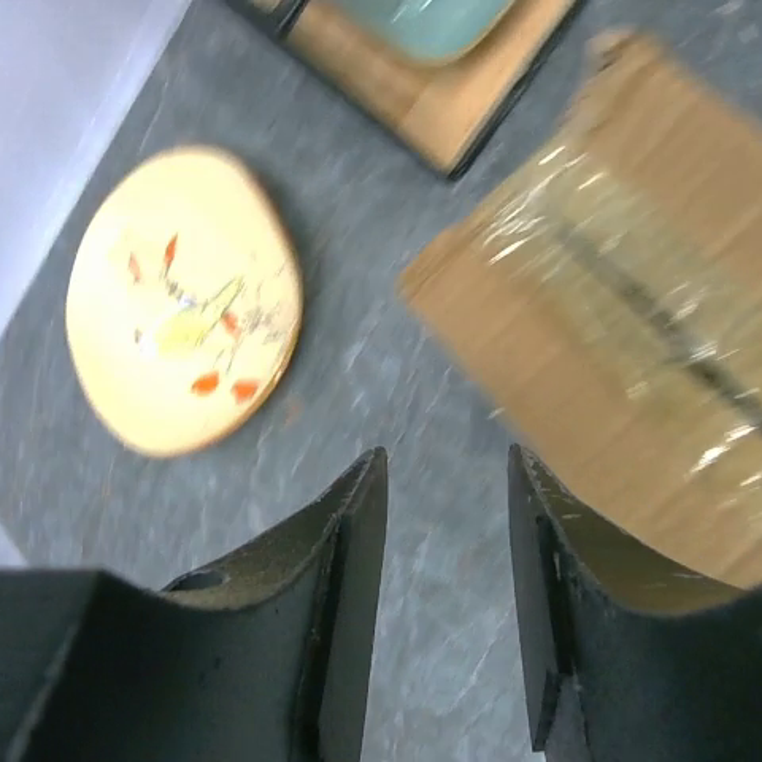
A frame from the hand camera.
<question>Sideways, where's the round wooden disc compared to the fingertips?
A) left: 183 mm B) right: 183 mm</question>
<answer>A</answer>
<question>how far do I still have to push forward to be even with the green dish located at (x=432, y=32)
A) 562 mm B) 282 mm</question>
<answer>B</answer>
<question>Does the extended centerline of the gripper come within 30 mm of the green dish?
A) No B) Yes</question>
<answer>B</answer>
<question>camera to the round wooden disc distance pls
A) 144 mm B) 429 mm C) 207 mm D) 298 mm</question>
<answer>B</answer>
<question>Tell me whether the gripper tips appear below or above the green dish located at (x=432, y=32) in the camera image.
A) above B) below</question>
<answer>B</answer>
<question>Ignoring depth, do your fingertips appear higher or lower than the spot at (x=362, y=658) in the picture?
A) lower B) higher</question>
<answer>B</answer>
